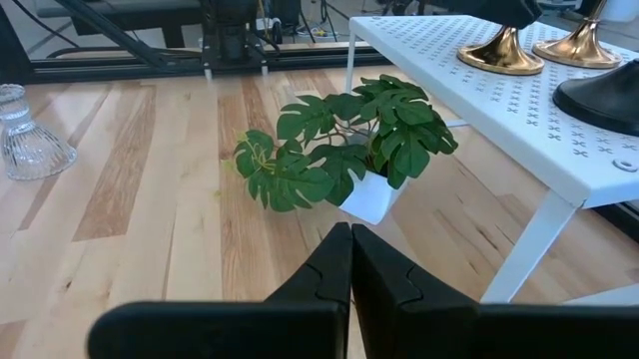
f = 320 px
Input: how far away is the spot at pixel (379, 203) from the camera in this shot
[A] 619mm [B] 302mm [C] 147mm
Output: B
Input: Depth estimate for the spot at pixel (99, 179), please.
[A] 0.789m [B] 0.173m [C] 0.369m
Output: C
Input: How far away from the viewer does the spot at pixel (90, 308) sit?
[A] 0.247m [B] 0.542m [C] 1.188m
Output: A
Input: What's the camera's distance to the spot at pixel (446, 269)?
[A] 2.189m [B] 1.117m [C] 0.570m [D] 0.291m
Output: D
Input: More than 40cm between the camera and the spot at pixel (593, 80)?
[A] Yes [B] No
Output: B
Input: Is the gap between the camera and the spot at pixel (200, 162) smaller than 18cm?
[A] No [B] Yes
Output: A
